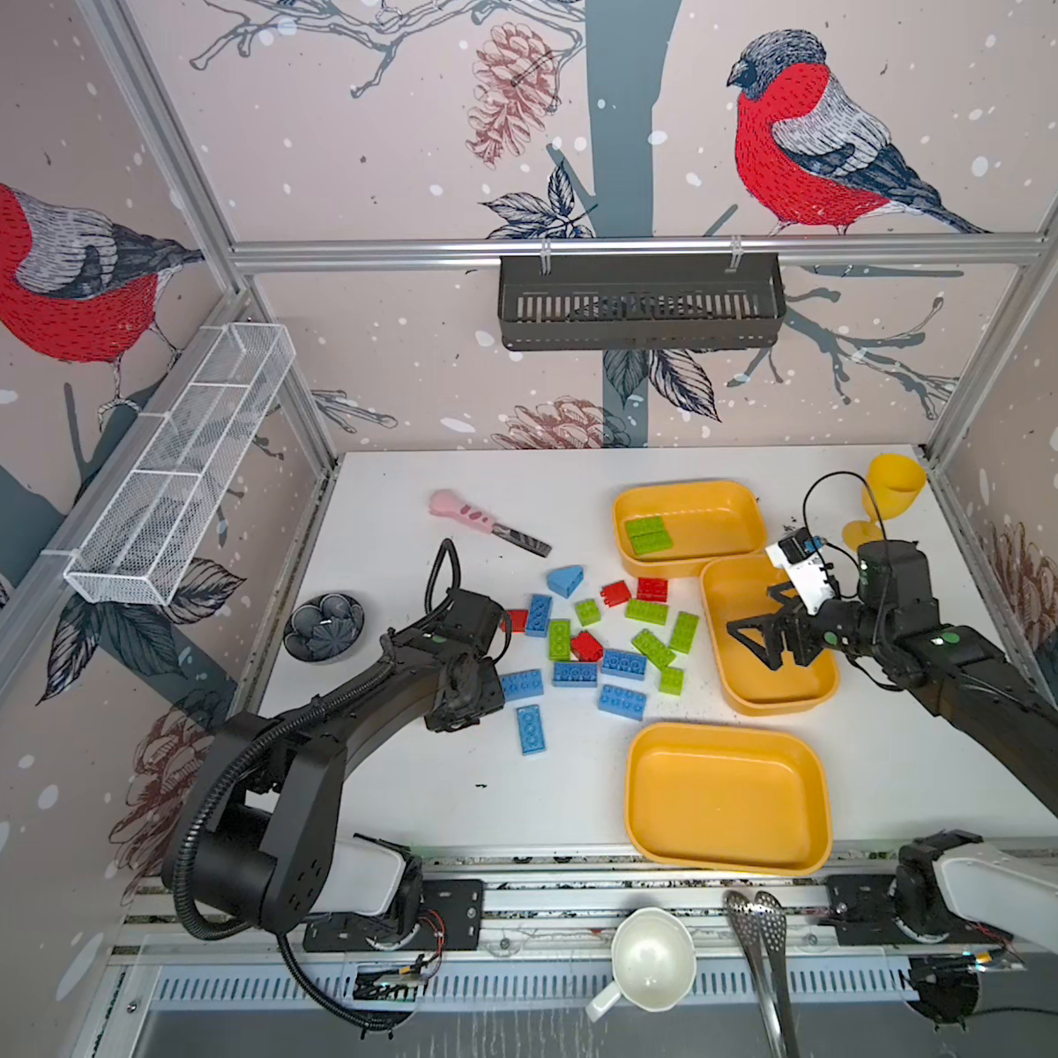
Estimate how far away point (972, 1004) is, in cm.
69.5
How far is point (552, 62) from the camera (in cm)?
81.6
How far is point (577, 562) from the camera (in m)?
1.07
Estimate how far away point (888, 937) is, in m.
0.72
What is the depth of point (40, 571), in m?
0.63
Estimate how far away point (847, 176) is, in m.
0.92
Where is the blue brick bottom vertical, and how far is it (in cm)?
(530, 722), 89.9 cm
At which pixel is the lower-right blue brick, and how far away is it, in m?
(616, 700), 0.910 m
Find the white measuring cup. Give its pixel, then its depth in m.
(654, 958), 0.709 m
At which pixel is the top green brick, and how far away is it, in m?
(658, 614), 1.007 m
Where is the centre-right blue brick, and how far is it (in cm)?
(616, 663), 94.9 cm
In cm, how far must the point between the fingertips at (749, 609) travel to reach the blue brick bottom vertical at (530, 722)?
34.5
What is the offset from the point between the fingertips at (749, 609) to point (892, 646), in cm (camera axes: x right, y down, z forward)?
9.5, 0.6, -19.3
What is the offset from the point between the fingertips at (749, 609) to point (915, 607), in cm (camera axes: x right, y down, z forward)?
12.3, -3.1, -18.2
